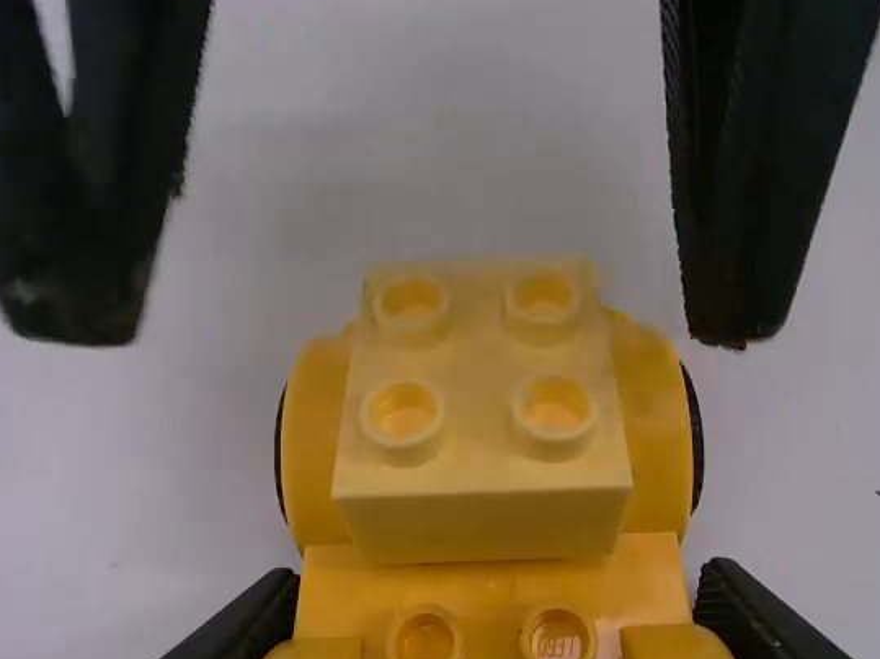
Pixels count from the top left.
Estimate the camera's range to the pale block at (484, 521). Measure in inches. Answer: 2.8 inches.
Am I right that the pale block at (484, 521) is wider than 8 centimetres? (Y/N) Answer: N.
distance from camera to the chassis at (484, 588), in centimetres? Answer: 7.7 centimetres.
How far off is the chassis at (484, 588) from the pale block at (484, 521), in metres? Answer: 0.011 metres.
